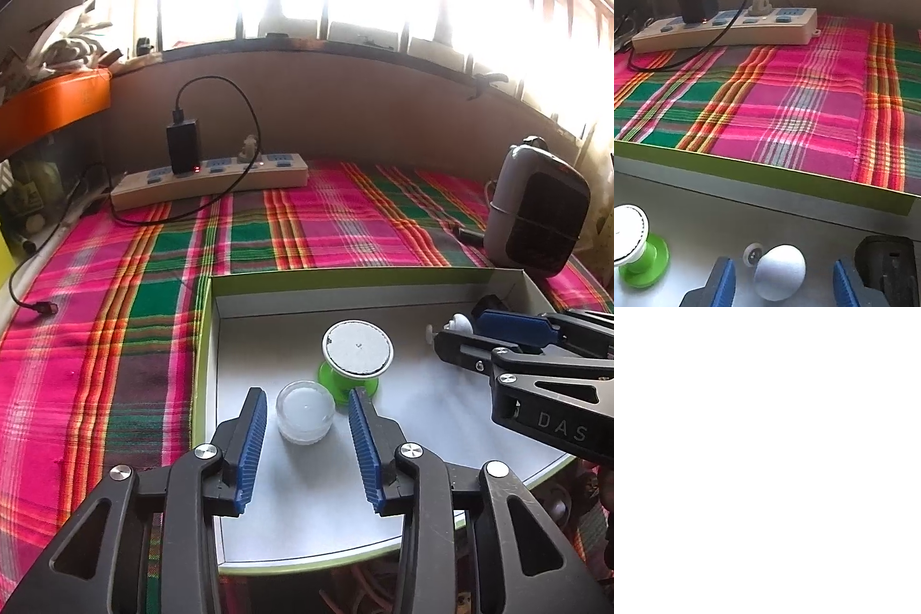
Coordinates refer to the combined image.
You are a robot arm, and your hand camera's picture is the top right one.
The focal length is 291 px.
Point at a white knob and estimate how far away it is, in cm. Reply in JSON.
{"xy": [780, 271], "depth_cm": 11.5}
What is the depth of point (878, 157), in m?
0.180
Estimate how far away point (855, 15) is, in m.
0.361
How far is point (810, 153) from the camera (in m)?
0.185
